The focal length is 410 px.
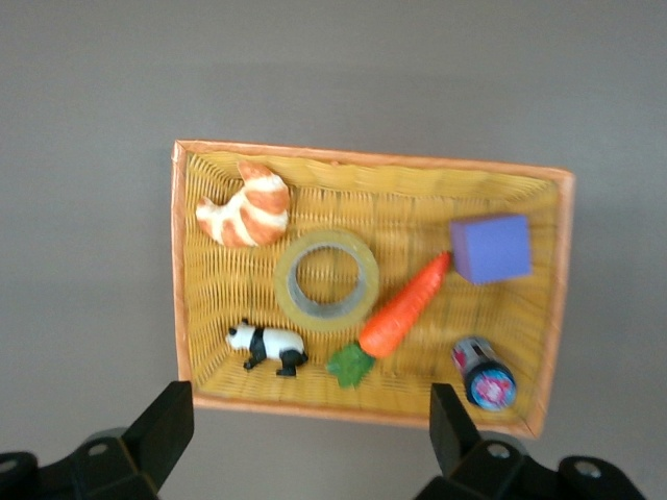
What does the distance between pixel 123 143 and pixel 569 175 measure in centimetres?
47.6

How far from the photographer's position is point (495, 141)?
1.461 feet

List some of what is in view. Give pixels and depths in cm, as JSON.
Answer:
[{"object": "tape", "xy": [327, 280], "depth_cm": 47.6}]

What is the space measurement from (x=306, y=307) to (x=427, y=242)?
0.16 meters

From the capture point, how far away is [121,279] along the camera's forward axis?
0.48 metres

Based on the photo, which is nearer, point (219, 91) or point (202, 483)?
point (219, 91)

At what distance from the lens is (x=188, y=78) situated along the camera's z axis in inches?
17.54

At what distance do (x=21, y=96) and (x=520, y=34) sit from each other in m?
0.56

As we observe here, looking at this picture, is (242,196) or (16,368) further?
(16,368)

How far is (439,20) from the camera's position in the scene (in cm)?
42.8

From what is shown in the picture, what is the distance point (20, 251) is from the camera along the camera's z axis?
48.1 cm

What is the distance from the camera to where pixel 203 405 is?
0.45 meters

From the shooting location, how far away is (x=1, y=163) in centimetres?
46.5

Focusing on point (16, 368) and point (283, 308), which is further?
point (16, 368)

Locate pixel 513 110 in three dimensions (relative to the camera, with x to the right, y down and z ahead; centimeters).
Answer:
(19.3, -15.7, 44.0)

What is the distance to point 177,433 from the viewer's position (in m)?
0.14

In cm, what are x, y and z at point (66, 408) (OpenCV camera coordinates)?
(-34.6, 19.7, 51.1)

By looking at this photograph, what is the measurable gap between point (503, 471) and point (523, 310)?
1.254ft
